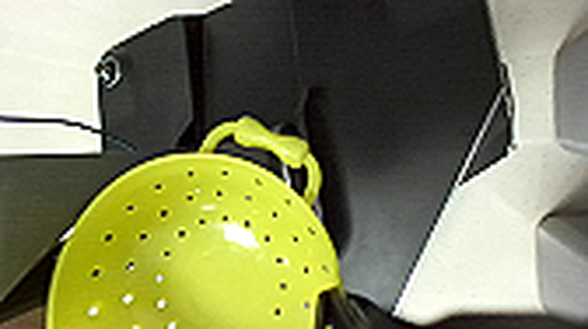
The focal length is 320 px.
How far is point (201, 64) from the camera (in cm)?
54.1
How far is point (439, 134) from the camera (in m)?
0.360
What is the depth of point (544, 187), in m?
0.572
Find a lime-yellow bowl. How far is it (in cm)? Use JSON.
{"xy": [194, 253], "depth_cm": 16.1}
